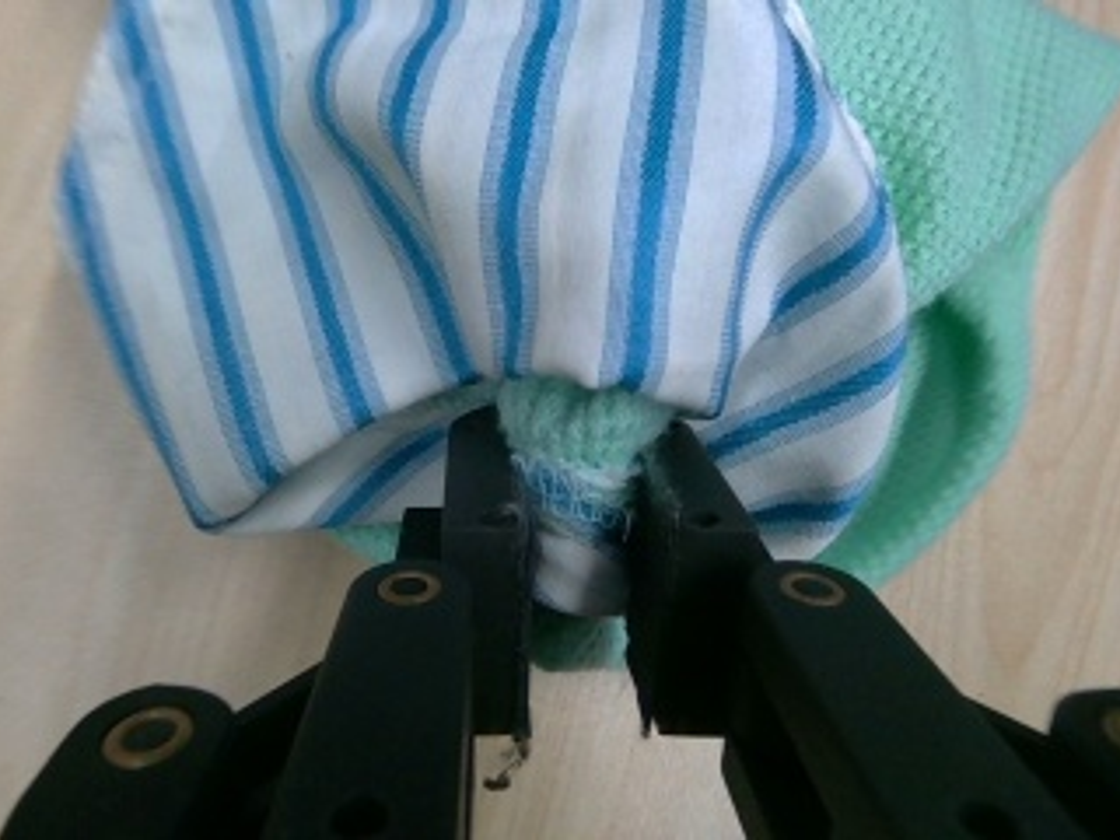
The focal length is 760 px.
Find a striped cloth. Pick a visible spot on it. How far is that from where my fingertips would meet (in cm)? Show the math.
Where the fingertips would meet: pixel (561, 471), depth: about 11.4 cm
Striped cloth: pixel (411, 201), depth: about 8.5 cm
Forward = object depth - fingertip depth = 8.5 - 11.4 = -2.9 cm
Right of the fingertips: about -1.9 cm
Down from the fingertips: about -3.2 cm
Total distance = sqrt(forward^2 + right^2 + down^2) = sqrt((-2.9)^2 + (-1.9)^2 + (-3.2)^2) = 4.7 cm
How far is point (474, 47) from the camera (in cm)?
8.0
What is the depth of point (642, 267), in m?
0.078
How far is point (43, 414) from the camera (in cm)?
12.8
